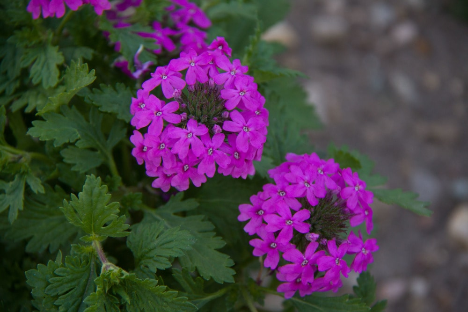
Query: Find the depth of the magenta flower cluster at (199,119). (in centimeters) Digits only.
Result: 28.1
Query: Say how far the spot at (132,1) is from the magenta flower cluster at (199,119). (in centimeters) Digits only.
Result: 9.6
Query: Of the flower head at (310,224) and the spot at (132,1), which sits deeper in the scene?
Result: spot at (132,1)
Query: Need depth of the spot at (68,136) from the camera. (in centimeters) Digits only.
Result: 29.4
Query: Based on this photo, what's the distance between the flower head at (310,224) and the spot at (78,164)? (in centimeters) Digits only.
Result: 10.2
Query: Tell me the distance from the camera to the spot at (78,164). (in centimeters) Digits only.
Result: 29.9
Query: From the camera, how far is the spot at (2,87)? (in centimeters) Digits only.
Result: 31.5
Query: Distance of the spot at (2,87) relative to the spot at (68,136)? (in centimeters) Digits only.
Result: 4.7
